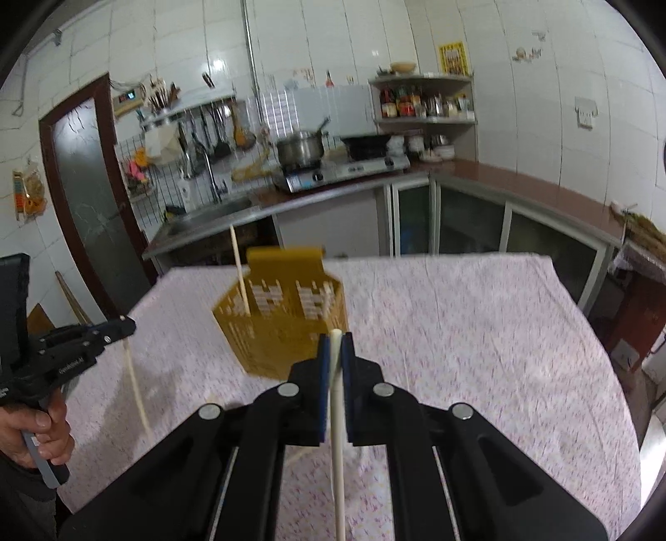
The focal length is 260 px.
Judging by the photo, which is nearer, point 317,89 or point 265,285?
point 265,285

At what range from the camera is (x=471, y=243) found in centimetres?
128.6

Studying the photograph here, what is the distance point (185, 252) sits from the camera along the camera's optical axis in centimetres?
104.2

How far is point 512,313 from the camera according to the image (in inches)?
14.30

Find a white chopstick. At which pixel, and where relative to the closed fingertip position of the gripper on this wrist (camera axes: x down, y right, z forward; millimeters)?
(338,436), offset (44, 1, -21)

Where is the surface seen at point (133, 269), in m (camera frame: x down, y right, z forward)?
(-0.031, -1.382, 1.378)

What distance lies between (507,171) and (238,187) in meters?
1.691

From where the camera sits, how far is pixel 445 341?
35.1cm

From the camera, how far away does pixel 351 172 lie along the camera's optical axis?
47.57 inches

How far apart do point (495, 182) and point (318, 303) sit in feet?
3.965

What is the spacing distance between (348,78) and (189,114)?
3.541 ft

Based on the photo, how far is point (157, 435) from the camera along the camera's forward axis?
251 millimetres

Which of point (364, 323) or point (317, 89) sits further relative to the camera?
point (317, 89)

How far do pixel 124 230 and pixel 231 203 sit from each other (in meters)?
0.815

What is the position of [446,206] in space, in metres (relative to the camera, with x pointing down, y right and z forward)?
(-0.392, 0.654, 1.356)

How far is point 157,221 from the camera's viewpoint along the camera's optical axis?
1319 mm

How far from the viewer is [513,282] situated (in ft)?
1.395

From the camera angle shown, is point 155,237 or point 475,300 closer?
point 475,300
